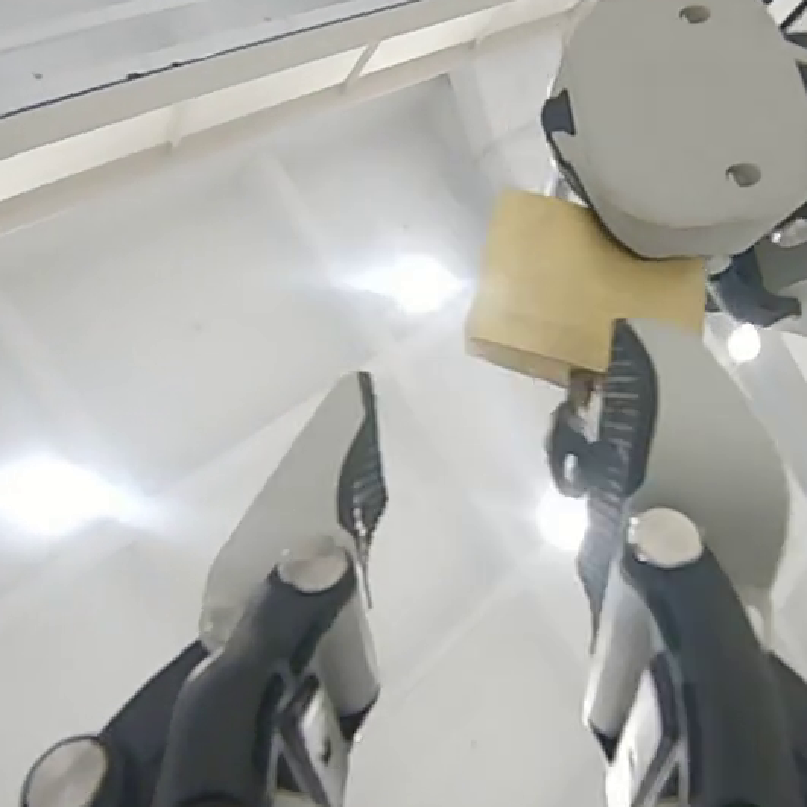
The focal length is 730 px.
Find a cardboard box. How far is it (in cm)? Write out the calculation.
Position in the image: (553, 292)
Opposite edges: (479, 271), (703, 327)
Size in the image = √((703 - 479)² + (327 - 271)²) = 231 px
Actual size ≈ 4.6 cm
Distance from the camera = focal length × actual size / size in the image = 730 × 4.6 / 231 = 14.5 cm
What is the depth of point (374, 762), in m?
3.105
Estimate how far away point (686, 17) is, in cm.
15.3
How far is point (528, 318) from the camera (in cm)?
14.7
